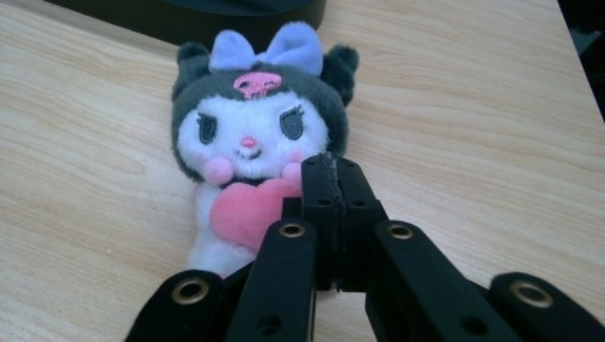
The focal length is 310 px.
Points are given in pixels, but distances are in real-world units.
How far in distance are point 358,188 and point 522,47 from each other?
0.283m

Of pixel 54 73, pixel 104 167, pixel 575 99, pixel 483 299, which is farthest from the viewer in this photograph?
pixel 575 99

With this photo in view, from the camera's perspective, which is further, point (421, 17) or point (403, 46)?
point (421, 17)

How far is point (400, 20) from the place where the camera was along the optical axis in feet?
0.877

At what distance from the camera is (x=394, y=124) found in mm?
197

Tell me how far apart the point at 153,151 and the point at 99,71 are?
7.1cm

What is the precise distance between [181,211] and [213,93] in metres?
0.058

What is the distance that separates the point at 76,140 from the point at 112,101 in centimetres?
3.0

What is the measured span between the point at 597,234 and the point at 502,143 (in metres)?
0.070

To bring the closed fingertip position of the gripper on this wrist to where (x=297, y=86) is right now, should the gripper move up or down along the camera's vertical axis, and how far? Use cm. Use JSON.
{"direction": "up", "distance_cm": 4.2}

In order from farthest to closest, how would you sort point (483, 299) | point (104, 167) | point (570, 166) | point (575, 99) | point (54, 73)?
point (575, 99)
point (570, 166)
point (54, 73)
point (104, 167)
point (483, 299)

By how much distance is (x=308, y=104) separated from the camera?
0.129 m

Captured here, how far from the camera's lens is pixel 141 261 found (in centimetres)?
13.0

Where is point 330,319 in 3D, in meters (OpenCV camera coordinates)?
(0.012, 0.062, 0.128)

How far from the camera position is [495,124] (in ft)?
0.694

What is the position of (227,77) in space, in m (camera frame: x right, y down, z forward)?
(-0.031, -0.039, 0.130)

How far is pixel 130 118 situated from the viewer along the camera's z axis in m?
0.169

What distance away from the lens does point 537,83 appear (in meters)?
0.247

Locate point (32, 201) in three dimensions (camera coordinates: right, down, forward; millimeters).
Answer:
(-121, 14, 137)

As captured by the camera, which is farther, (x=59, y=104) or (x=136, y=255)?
(x=59, y=104)

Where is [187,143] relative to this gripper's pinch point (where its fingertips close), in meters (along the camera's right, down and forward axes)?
(-0.054, -0.018, 0.011)

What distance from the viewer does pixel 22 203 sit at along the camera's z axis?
0.136 m

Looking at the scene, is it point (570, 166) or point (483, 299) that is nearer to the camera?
point (483, 299)

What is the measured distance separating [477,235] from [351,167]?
101mm

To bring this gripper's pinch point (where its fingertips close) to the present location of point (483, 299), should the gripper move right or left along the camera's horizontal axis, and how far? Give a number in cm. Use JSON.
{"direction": "right", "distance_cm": 2.2}

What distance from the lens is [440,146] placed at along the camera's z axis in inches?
7.58

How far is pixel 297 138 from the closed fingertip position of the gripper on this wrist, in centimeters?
2.1
